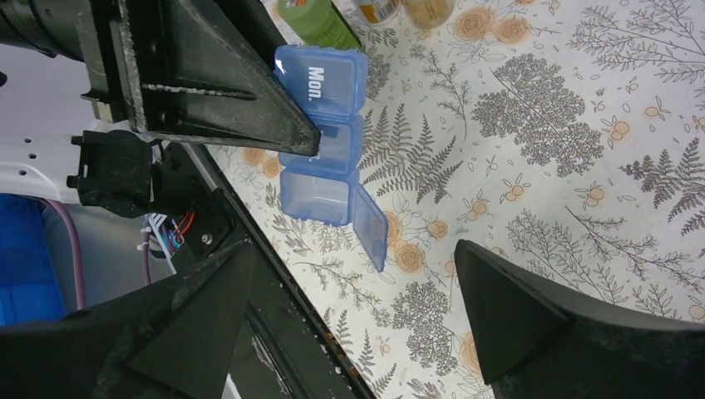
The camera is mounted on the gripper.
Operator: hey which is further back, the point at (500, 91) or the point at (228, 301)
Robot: point at (500, 91)
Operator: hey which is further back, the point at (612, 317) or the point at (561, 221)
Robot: point at (561, 221)
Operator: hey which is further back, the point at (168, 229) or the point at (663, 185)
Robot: point at (168, 229)
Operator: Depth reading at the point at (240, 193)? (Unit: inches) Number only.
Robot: 18.7
